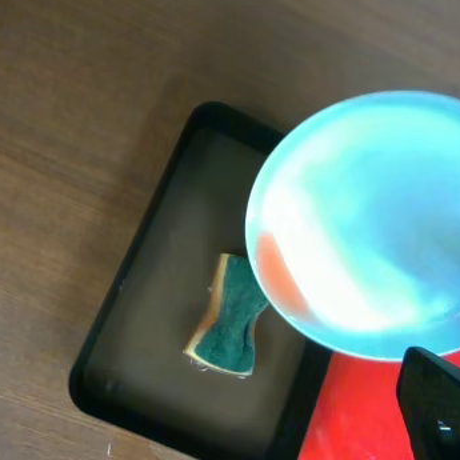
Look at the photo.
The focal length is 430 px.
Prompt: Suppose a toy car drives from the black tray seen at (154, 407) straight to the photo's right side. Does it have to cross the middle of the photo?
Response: yes

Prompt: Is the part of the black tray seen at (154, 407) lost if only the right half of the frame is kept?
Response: yes

